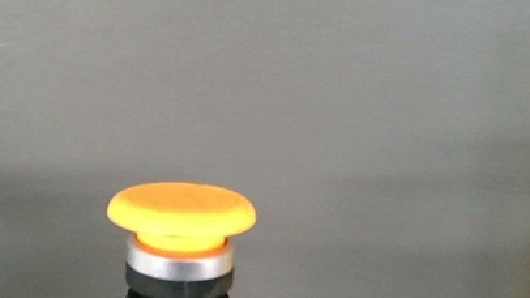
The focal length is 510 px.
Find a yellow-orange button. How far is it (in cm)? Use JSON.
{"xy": [184, 217], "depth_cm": 13.0}
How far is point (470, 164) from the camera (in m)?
0.277
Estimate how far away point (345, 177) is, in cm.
28.6
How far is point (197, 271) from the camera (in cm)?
12.9
